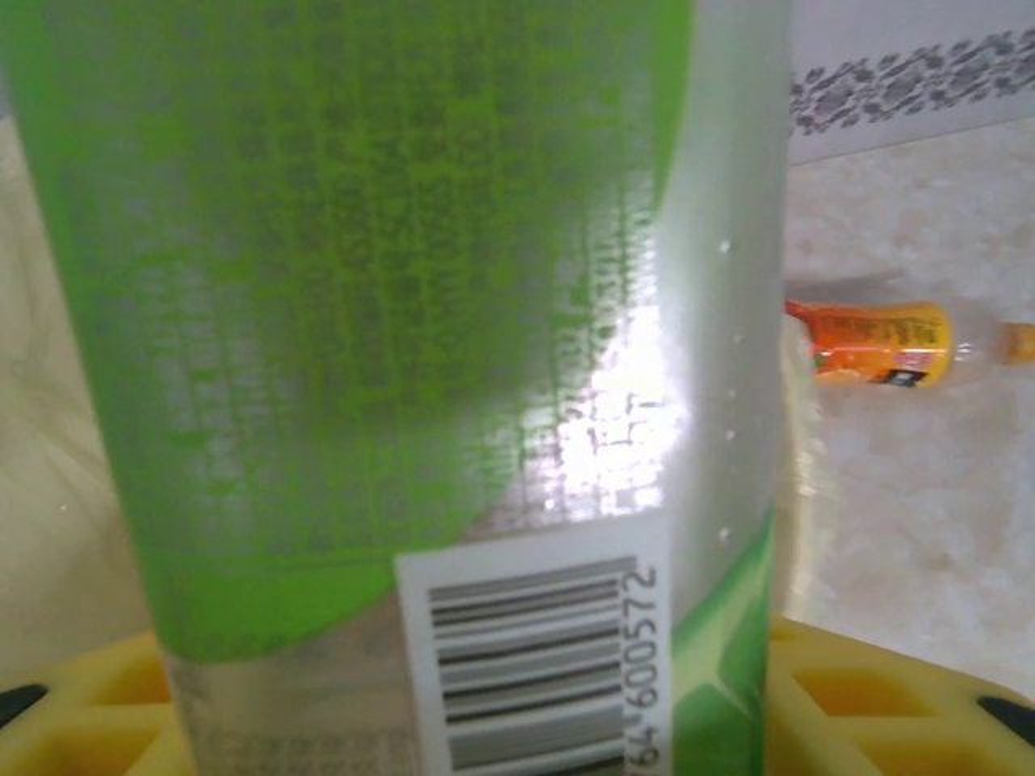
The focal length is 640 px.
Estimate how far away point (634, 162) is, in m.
0.050
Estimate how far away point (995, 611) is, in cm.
41.8
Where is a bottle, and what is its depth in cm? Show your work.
Position in the image: (911, 343)
Opposite edges: (910, 303), (911, 385)
Span in the image = √((911 - 910)² + (385 - 303)²) = 82 px
Physical span ≈ 5.7 cm
Distance from the camera = focal length · physical span / span in the image = 640 · 5.7 / 82 = 44.5 cm
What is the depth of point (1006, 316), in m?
0.501
